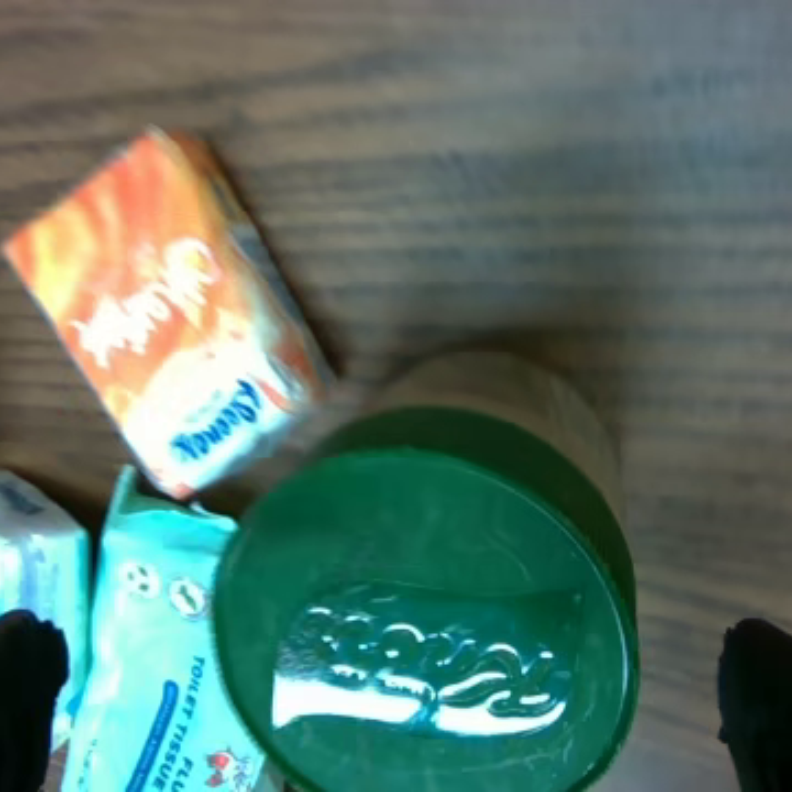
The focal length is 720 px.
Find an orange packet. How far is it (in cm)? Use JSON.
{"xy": [141, 262], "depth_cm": 16.3}
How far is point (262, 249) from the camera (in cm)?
18.0
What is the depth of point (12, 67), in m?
0.191
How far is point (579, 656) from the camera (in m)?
0.101
